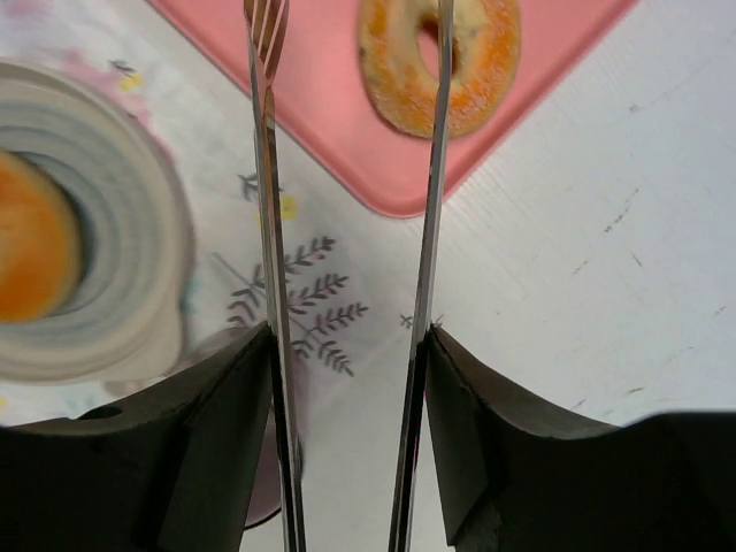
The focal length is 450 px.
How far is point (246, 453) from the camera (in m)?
0.112
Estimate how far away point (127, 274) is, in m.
0.273
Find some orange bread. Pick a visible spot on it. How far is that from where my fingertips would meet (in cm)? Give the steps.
Where the fingertips would meet: pixel (349, 333), depth ≈ 14.9 cm
Orange bread: pixel (39, 229), depth ≈ 23.3 cm
Forward = object depth − fingertip depth = 23.3 − 14.9 = 8.4 cm
Right of the fingertips ≈ -16.6 cm
Down from the fingertips ≈ -4.5 cm
Straight-line distance = √(forward² + right² + down²) = √(8.4² + (-16.6)² + (-4.5)²) = 19.1 cm
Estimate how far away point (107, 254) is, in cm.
26.9
